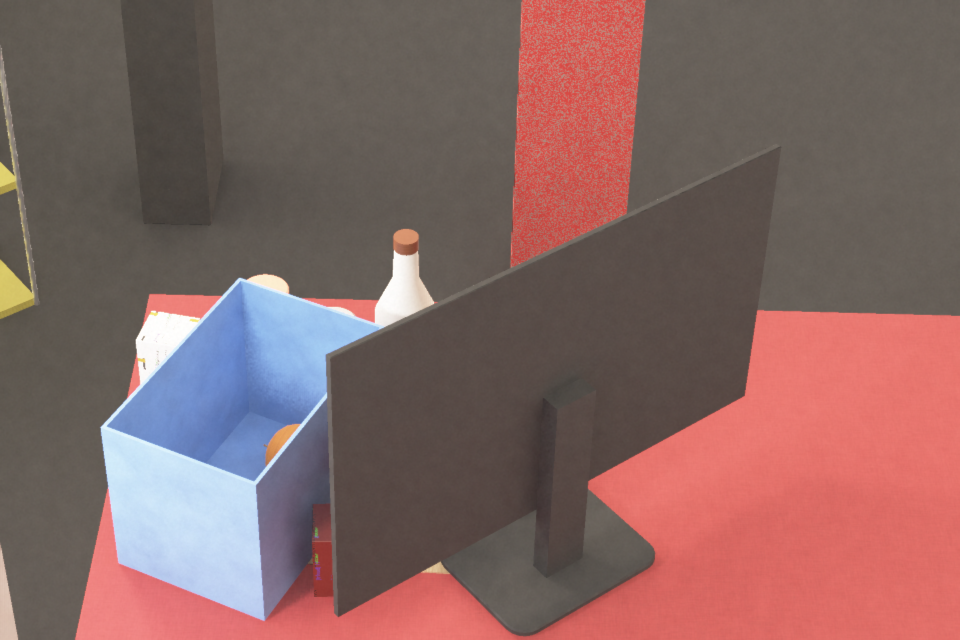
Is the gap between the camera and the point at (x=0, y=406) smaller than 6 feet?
Nope
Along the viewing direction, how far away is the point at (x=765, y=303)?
In this image, the depth of the point at (x=765, y=303) is roughly 13.7 feet.
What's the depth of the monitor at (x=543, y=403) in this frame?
In camera coordinates, the monitor at (x=543, y=403) has a depth of 7.3 feet.
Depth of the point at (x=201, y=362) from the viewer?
From the lens, the point at (x=201, y=362) is about 8.0 feet away.
